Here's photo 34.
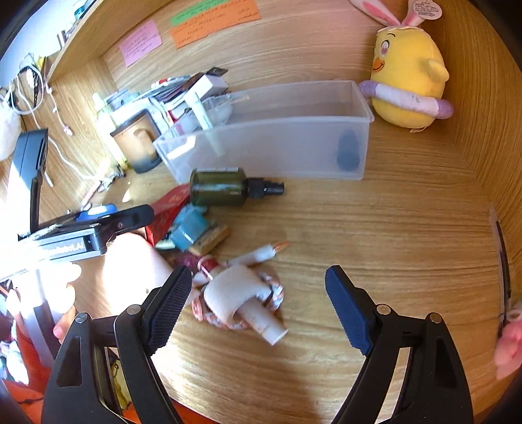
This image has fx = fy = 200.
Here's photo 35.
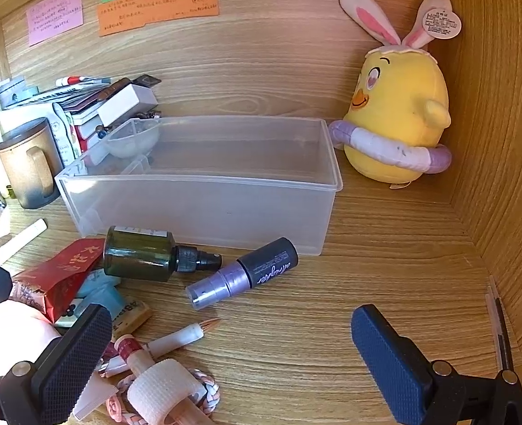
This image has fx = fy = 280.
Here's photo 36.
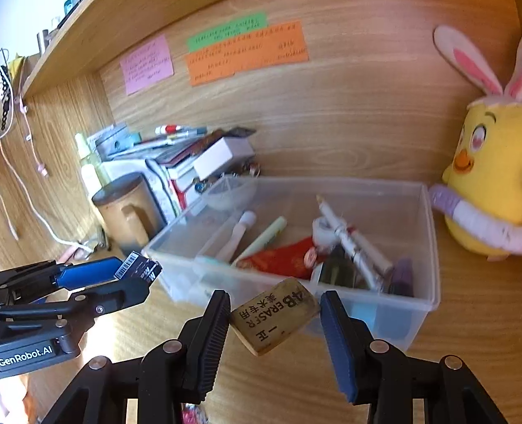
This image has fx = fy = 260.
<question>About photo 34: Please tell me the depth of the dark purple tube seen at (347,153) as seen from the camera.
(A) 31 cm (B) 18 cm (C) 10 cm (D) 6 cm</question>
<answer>B</answer>
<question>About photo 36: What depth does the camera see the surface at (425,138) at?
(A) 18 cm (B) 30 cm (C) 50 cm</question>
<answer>B</answer>
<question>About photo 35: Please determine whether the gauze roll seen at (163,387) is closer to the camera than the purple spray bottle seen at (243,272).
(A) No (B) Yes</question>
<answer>B</answer>
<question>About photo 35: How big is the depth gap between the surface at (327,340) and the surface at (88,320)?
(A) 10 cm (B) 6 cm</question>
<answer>A</answer>
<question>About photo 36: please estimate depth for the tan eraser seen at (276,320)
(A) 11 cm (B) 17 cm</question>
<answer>A</answer>
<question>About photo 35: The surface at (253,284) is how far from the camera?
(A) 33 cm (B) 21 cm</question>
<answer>B</answer>
